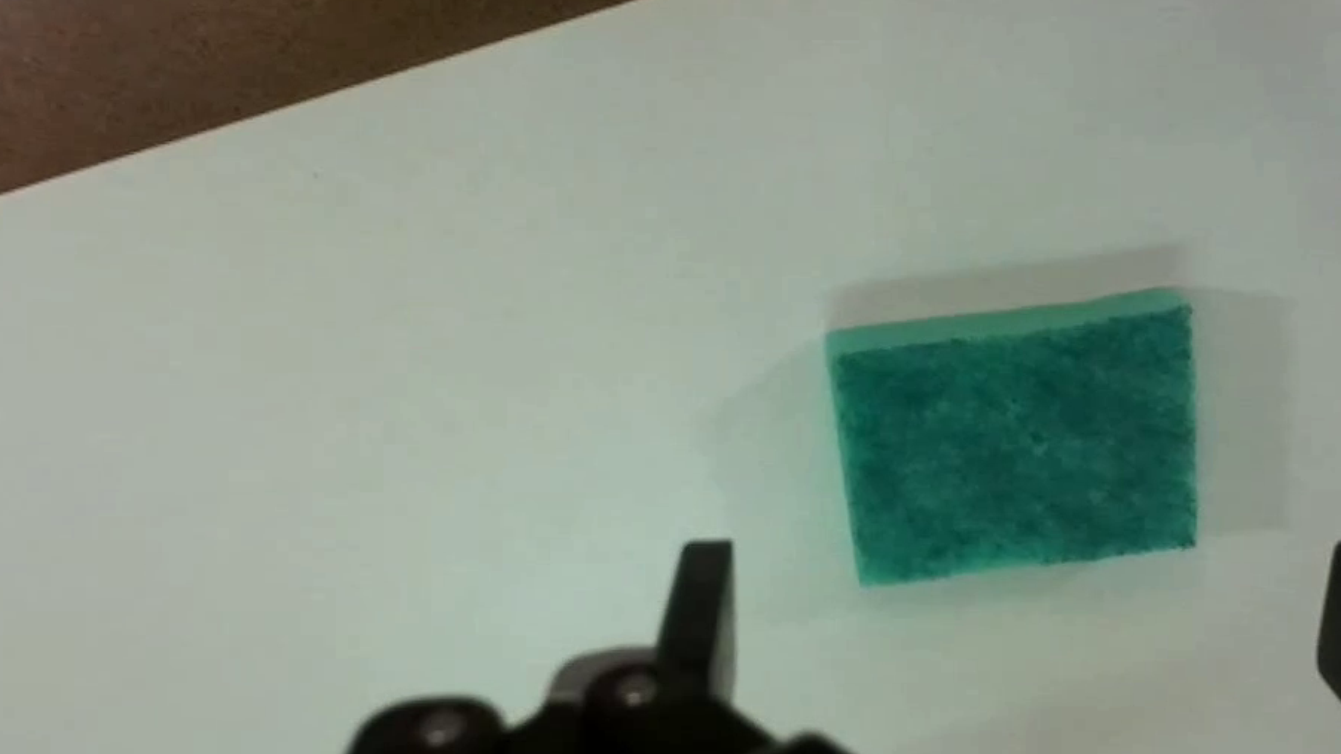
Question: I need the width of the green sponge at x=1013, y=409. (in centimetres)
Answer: 8.7 cm

